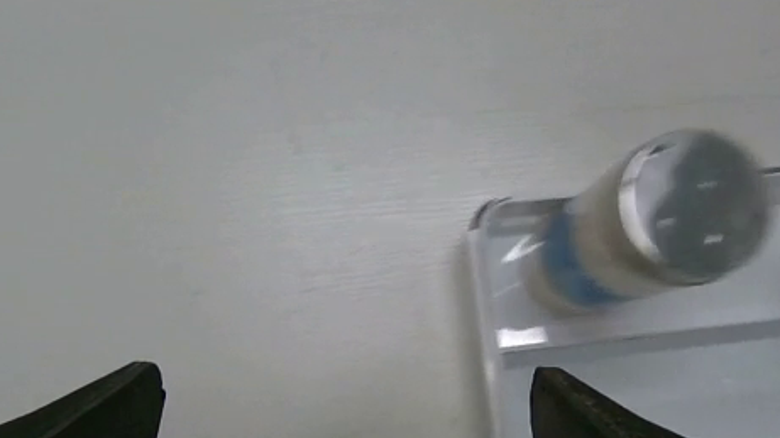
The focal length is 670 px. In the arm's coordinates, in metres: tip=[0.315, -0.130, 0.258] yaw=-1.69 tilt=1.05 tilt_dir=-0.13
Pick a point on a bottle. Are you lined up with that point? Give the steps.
Bottle: pixel (674, 219)
Spot straight below the gripper: (350, 402)
Offset right in the image: about 0.119 m
Offset up in the image: about 0.064 m
Image right, in the arm's axes = (cos(yaw), sin(yaw)) = (cos(-1.69), sin(-1.69)) = (-0.119, -0.993)
Image up, in the arm's axes = (-sin(yaw), cos(yaw)) = (0.993, -0.119)
Move = offset right * image right + offset up * image up = 0.119 * (-0.119, -0.993) + 0.064 * (0.993, -0.119) = (0.049, -0.126) m
New position = tip + move = (0.315, -0.130) + (0.049, -0.126) = (0.364, -0.256) m
Length of the move = sqrt(0.049^2 + (-0.126)^2) = 0.135 m
Lined up (within 0.02 m)? 0.135 >= 0.02, so no
